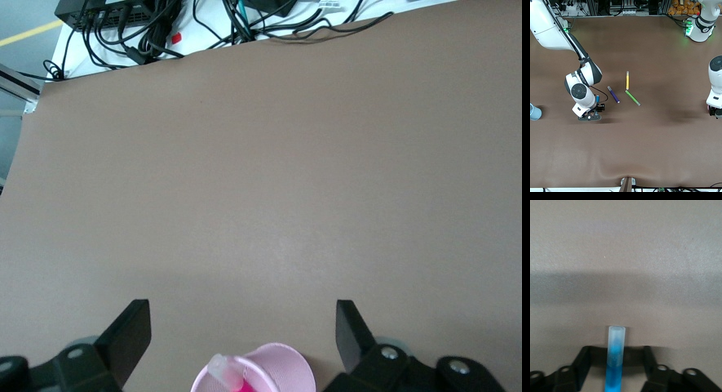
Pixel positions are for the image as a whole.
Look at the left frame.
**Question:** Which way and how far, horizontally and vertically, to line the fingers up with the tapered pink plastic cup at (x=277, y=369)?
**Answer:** right by 0.022 m, down by 0.093 m

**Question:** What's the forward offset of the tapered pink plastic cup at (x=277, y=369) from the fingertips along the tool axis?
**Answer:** 0.099 m

